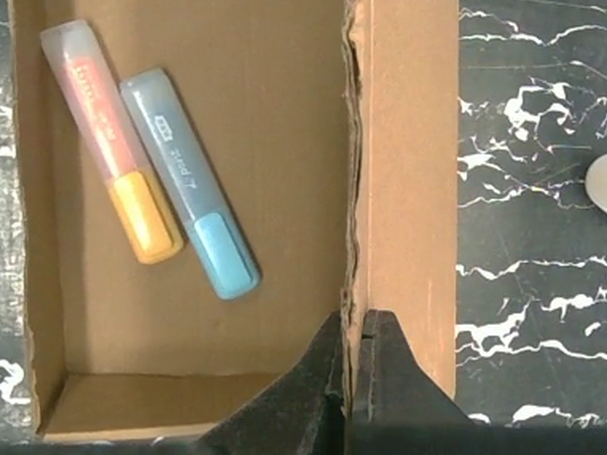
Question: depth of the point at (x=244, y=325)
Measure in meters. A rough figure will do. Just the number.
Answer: 0.37

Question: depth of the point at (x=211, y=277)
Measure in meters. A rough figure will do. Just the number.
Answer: 0.36

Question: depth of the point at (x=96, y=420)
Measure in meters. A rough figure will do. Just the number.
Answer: 0.33

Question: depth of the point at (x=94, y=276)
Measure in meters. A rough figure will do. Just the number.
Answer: 0.36

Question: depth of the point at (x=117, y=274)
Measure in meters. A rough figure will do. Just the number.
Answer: 0.36

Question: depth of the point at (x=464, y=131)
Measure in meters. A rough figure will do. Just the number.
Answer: 0.38

